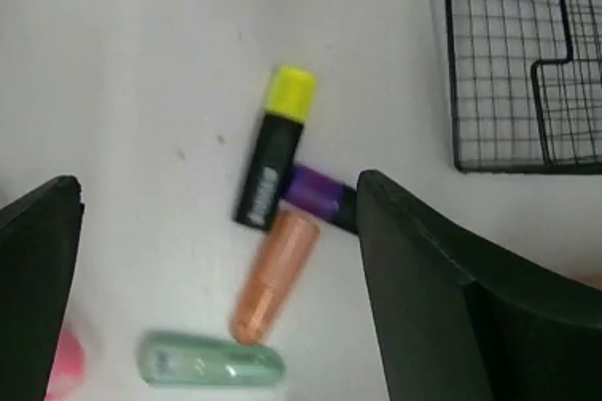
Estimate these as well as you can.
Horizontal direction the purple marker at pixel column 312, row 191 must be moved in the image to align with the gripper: left.
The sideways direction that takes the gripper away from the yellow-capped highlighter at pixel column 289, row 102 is left.
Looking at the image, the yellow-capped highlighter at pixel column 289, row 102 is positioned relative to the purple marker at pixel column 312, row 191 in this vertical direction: up.
